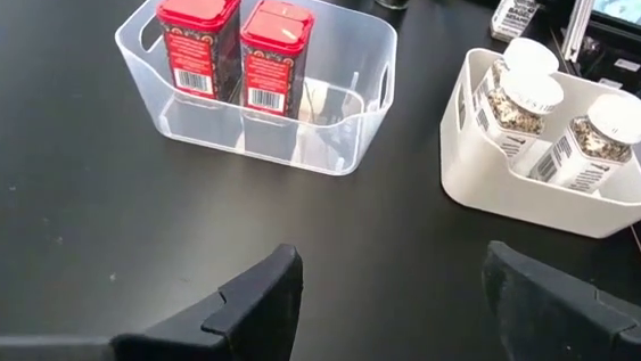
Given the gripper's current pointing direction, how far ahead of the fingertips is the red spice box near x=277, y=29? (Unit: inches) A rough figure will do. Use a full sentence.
In the pointing direction, the distance still to close between the jaws and the red spice box near x=277, y=29 is 8 in.
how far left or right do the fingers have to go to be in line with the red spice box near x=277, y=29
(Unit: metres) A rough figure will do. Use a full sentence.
To be in line with the red spice box near x=277, y=29, the fingertips should slide 0.07 m left.
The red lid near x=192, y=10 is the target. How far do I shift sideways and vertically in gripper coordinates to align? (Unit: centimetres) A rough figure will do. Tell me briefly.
It's 13 cm left and 9 cm up.
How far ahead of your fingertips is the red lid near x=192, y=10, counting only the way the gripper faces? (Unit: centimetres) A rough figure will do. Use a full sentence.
Along the tool axis, the red lid near x=192, y=10 sits beyond the tool tip by 21 cm.
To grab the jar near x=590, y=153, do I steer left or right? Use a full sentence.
With the gripper as reference, the jar near x=590, y=153 sits to the right.
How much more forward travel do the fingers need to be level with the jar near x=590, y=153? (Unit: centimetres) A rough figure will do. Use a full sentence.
For the fingertips to be even with the jar near x=590, y=153, the arm must advance 20 cm.
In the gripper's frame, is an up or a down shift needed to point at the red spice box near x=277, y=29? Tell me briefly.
Go up.
